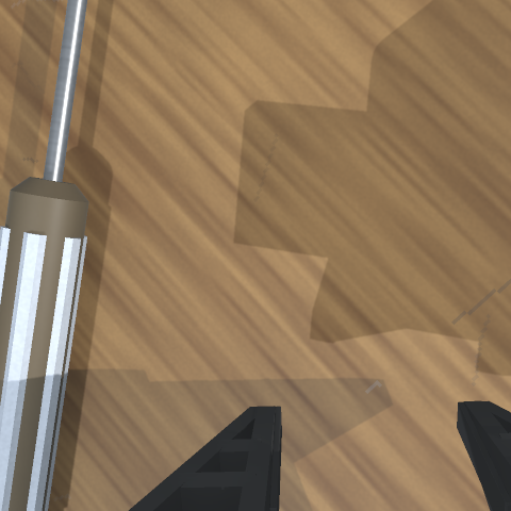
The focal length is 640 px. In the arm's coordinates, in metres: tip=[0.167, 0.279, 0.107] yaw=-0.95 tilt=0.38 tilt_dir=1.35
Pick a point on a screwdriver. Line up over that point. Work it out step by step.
Screwdriver: pixel (31, 318)
Going straight down, the gripper lands at: (381, 393)
Error right in the picture ≈ -0.062 m
Error up in the picture ≈ 0.015 m
Picture right, in the arm's axes = (cos(yaw), sin(yaw)) = (cos(-0.95), sin(-0.95)) = (0.582, -0.813)
Picture up, in the arm's axes = (-sin(yaw), cos(yaw)) = (0.813, 0.582)
Move = error right × picture right + error up × picture up = -0.062 × (0.582, -0.813) + 0.015 × (0.813, 0.582) = (-0.024, 0.059) m
Target = tip + move = (0.167, 0.279) + (-0.024, 0.059) = (0.143, 0.338) m
Length of the move = √((-0.024)² + 0.059²) = 0.064 m
Already lined up (within 0.02 m)? 0.064 ≥ 0.02, so no
